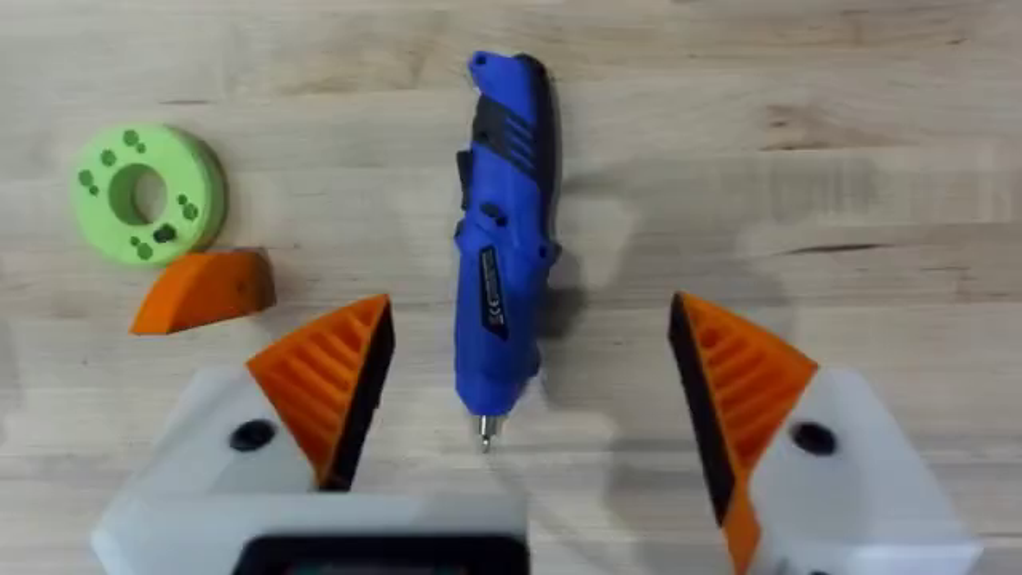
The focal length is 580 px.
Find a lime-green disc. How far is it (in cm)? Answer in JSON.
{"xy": [147, 190], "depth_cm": 37.1}
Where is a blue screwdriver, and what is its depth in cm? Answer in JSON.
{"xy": [503, 240], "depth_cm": 31.7}
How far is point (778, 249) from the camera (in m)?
0.345
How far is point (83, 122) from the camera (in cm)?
37.4
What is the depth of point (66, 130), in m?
0.376
